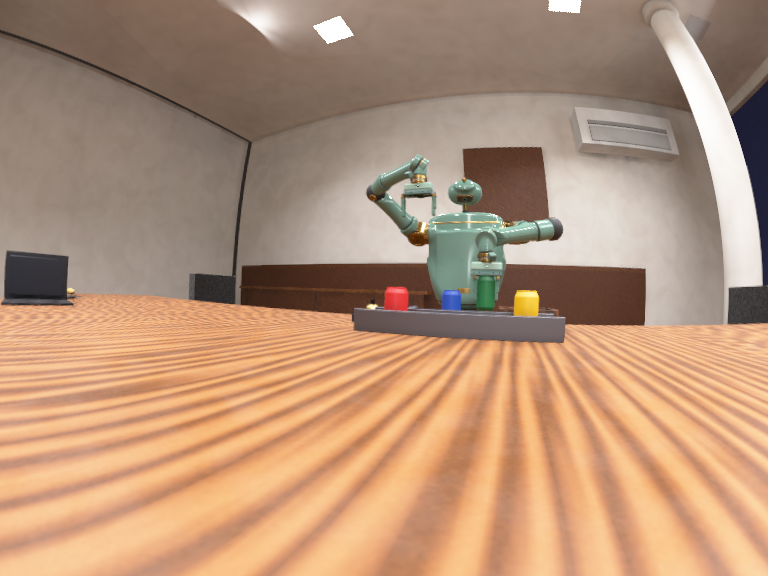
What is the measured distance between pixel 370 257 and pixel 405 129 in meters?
2.110

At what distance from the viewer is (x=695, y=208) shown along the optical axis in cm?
254.9

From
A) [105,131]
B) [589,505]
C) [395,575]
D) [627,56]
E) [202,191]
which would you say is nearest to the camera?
[395,575]

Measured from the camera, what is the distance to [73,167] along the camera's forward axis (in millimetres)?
2263

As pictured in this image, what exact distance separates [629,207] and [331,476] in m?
4.607

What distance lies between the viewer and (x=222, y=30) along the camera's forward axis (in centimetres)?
230.1

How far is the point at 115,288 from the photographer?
3179mm

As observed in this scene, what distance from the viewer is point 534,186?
3.500m

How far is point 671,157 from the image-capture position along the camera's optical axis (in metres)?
2.548

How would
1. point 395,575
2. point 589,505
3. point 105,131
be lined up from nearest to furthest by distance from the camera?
point 395,575 → point 589,505 → point 105,131

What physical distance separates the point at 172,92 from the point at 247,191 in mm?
2568

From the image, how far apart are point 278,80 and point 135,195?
284.8 cm

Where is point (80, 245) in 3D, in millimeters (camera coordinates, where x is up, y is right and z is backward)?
(590, -4212, -2578)

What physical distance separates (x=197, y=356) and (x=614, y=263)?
14.193 ft

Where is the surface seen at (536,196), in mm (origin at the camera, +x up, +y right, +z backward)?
(1217, 2028, -3492)

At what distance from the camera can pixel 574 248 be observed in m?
3.336

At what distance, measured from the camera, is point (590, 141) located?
9.690ft

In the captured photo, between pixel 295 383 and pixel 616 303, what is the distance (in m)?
4.177

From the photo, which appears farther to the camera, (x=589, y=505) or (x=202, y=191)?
(x=202, y=191)

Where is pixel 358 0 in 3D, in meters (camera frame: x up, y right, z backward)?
(3.102, -0.275, -2.151)

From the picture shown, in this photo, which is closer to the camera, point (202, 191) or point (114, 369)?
point (114, 369)

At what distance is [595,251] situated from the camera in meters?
3.224
